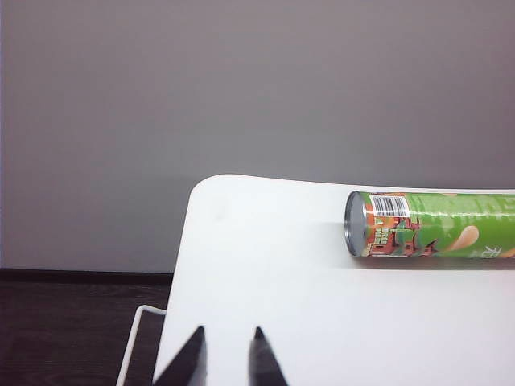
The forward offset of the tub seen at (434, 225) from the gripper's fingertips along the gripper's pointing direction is 21.8 centimetres.
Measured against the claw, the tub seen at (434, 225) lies right.
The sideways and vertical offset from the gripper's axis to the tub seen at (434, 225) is 16.4 centimetres to the right and 10.9 centimetres down.
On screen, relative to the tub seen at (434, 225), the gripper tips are lower.
